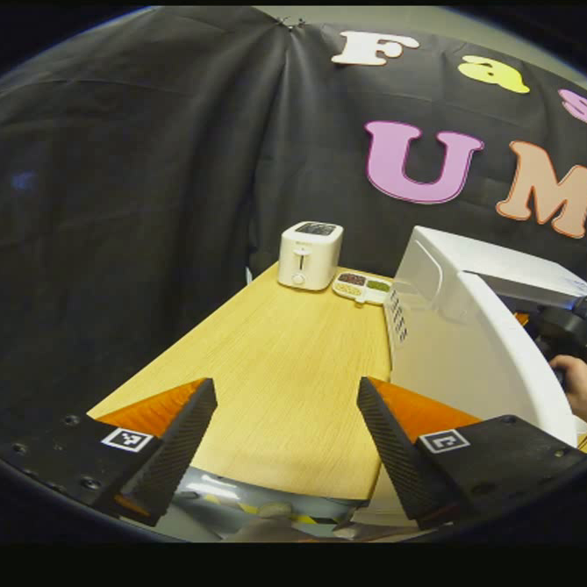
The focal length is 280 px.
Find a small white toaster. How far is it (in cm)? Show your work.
Location: (310, 254)
Opposite edges: (279, 251), (337, 260)
Apparent span = √((337 − 279)² + (260 − 251)²) = 59 px
Physical span ≈ 13.4 cm
Depth = focal length × physical span ÷ apparent span = 280 × 13.4 ÷ 59 = 63.6 cm
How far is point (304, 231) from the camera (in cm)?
63.4
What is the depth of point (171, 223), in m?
0.567
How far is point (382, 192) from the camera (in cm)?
70.3
